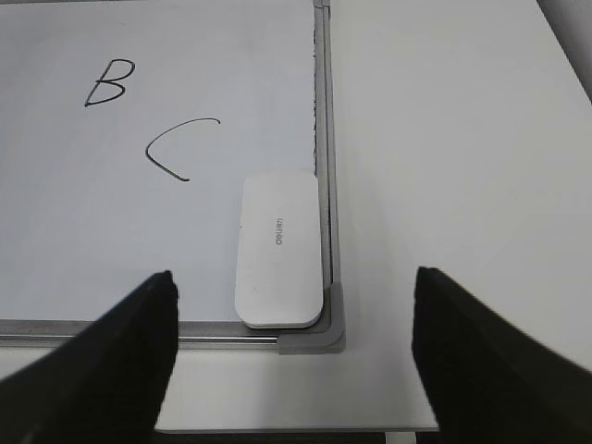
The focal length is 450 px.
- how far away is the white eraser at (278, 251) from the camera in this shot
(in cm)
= 33.6
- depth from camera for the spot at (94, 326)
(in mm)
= 89
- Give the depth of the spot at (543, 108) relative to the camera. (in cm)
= 46.0
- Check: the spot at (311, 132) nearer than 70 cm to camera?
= yes
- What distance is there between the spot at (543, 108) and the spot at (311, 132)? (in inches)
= 9.3
